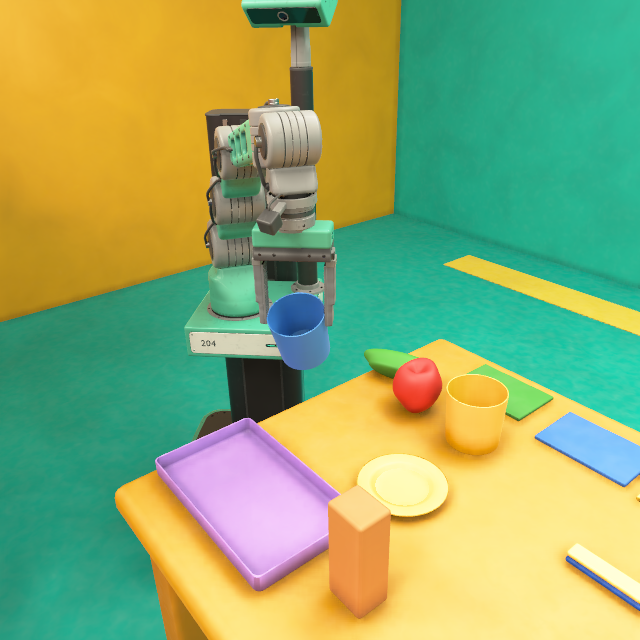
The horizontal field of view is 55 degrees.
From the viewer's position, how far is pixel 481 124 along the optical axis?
3971 millimetres

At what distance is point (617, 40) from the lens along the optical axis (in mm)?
3169

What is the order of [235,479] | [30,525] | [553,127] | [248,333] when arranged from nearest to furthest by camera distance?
1. [235,479]
2. [248,333]
3. [30,525]
4. [553,127]

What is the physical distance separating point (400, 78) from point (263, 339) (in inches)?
139.76

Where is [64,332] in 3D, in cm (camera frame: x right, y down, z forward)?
(-131.2, 6.4, 312.8)

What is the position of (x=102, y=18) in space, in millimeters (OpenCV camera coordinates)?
(-1091, -1512, 3054)

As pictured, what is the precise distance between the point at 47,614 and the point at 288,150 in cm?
150.7

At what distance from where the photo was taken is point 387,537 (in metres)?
0.712

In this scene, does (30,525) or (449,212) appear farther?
(449,212)

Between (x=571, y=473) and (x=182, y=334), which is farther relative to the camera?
(x=182, y=334)

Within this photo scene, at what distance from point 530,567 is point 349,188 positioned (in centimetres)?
389.2

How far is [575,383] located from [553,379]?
8.9 centimetres

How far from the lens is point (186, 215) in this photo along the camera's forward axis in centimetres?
372.1

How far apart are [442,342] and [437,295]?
2.133 meters

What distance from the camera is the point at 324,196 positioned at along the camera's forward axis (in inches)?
171.36

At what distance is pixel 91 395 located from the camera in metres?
2.601

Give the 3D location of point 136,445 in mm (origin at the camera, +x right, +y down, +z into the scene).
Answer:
(-691, 472, 2292)

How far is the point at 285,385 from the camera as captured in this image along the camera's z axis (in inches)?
71.35

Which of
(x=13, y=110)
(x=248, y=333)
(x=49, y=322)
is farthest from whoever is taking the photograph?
(x=49, y=322)

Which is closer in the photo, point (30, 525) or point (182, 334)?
point (30, 525)

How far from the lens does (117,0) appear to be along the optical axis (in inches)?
120.81

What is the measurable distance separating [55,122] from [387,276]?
199.6 centimetres

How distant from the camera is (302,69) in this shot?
4.395 feet
